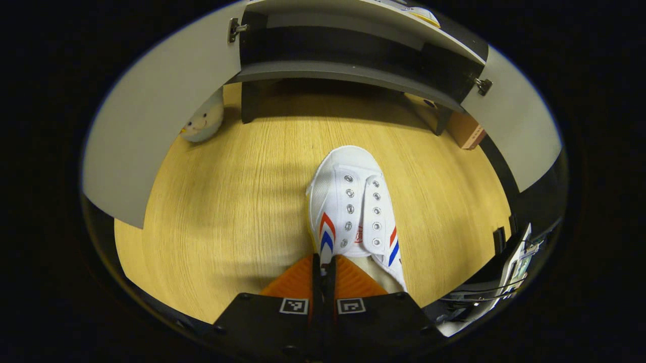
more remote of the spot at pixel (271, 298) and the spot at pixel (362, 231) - The spot at pixel (362, 231)
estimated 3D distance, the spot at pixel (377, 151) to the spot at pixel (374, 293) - 25.1 centimetres
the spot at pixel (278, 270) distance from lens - 16.1 centimetres
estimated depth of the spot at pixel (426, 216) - 21.8 centimetres
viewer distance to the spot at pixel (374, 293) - 7.1 centimetres
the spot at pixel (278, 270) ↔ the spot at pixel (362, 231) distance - 11.4 centimetres
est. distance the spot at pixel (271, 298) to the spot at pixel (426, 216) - 25.1 centimetres
